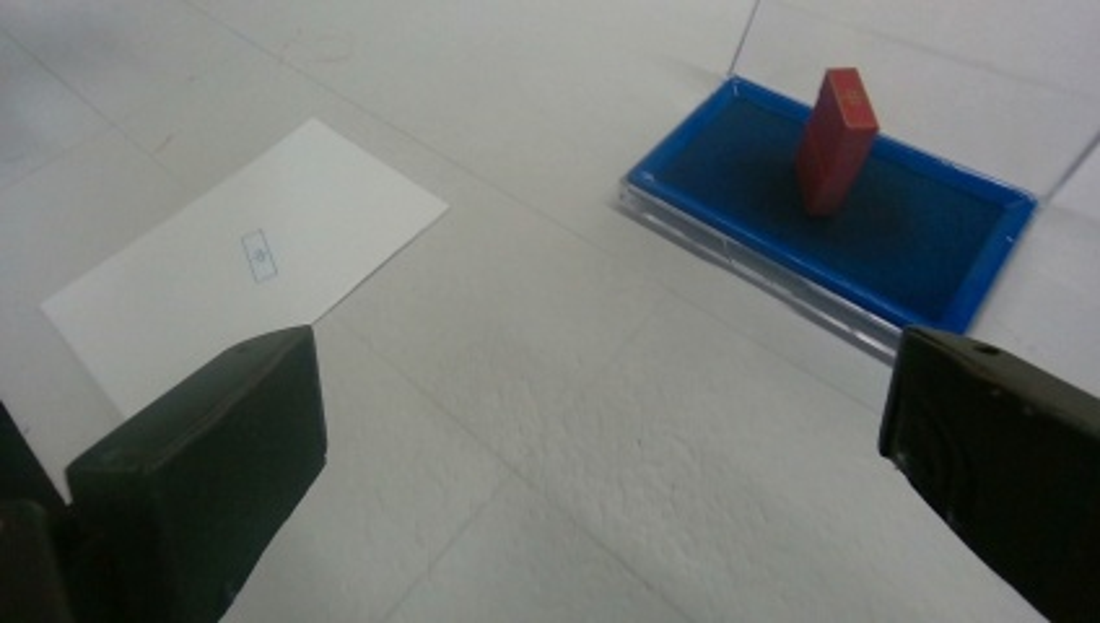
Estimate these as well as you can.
Q: Compute the real length of the red block. In cm, please.
A: 4.9 cm
